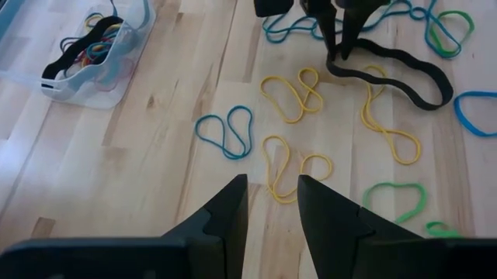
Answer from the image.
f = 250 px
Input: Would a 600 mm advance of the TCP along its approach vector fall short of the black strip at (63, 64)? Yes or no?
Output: no
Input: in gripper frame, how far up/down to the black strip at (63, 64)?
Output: Shift 3.9 cm up.
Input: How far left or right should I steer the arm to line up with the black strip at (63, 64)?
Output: It comes to 26.7 cm left.
